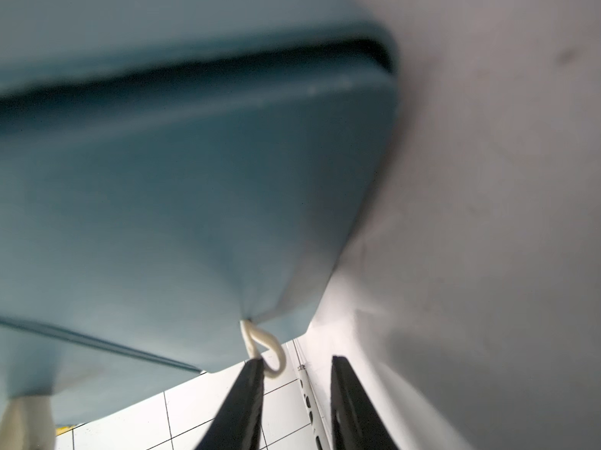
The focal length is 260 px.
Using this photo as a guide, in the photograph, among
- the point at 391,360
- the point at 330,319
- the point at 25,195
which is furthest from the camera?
the point at 330,319

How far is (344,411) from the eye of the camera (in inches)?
2.85

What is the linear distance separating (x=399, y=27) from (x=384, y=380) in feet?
0.325

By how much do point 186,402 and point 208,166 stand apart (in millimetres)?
641

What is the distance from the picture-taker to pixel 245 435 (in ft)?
0.215

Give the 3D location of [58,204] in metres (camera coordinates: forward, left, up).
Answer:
(0.037, 0.035, 0.003)

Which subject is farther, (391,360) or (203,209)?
(391,360)

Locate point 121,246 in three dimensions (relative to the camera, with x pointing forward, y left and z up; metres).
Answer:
(0.047, 0.033, -0.004)

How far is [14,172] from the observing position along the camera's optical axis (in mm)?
34

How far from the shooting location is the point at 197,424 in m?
0.516

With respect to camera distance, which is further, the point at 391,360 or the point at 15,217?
the point at 391,360

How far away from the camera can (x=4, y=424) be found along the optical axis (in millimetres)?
83

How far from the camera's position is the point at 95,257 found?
4.6 centimetres

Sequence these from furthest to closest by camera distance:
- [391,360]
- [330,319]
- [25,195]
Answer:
[330,319] > [391,360] > [25,195]

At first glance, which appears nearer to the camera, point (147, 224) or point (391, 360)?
point (147, 224)

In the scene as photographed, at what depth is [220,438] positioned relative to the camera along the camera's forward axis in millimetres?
60

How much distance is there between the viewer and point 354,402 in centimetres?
7.1

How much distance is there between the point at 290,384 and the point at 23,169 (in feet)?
2.037

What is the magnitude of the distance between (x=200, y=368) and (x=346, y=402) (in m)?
0.105

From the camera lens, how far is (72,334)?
0.067 meters

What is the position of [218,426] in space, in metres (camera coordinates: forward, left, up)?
(0.063, 0.020, -0.047)

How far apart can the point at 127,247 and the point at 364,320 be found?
80 millimetres
